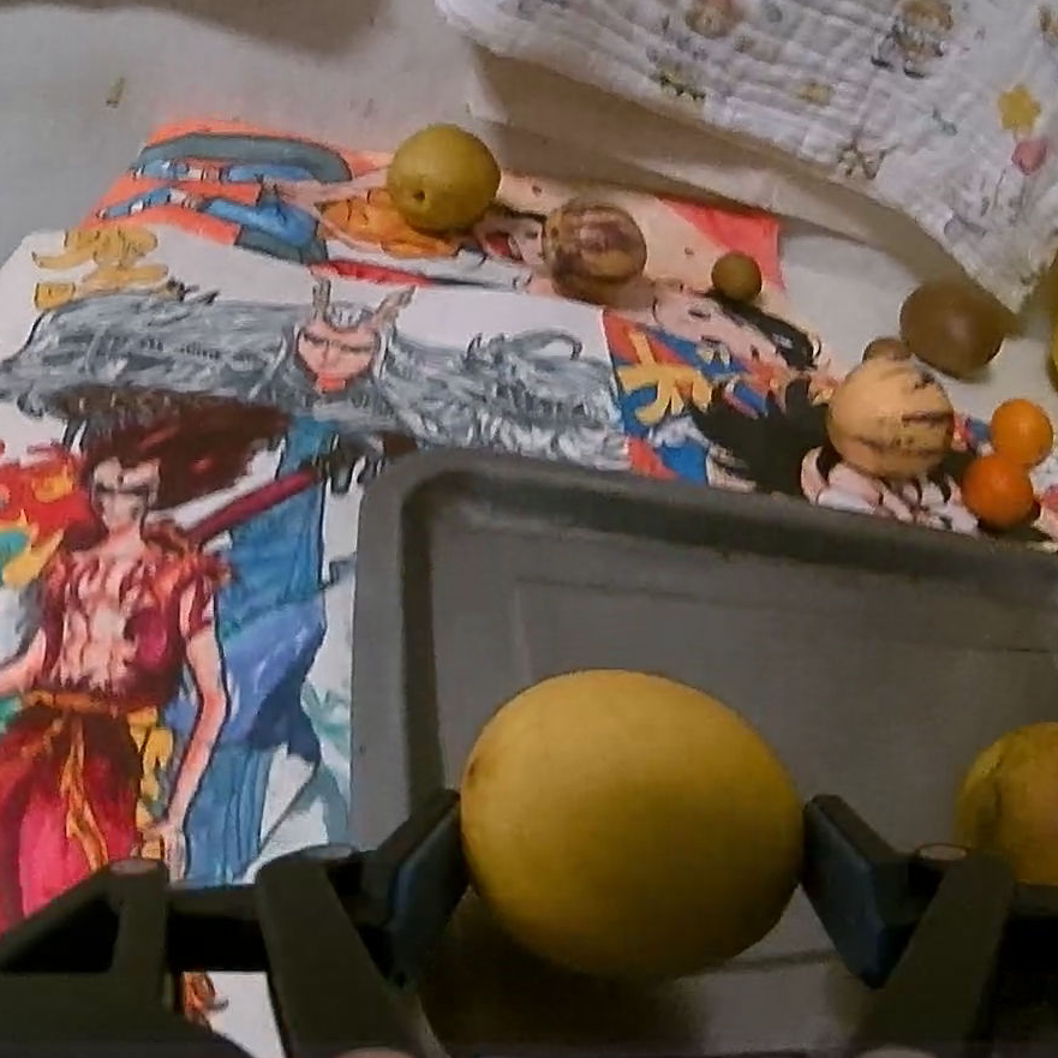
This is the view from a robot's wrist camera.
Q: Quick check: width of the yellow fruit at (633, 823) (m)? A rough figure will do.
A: Somewhere near 0.05 m.
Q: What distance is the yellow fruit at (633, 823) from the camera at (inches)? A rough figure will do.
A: The yellow fruit at (633, 823) sits about 5 in away.
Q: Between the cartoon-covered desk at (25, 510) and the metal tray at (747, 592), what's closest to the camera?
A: The cartoon-covered desk is closer to the camera.
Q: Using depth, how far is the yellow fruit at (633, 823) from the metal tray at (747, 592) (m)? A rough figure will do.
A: Around 0.16 m, point to point.
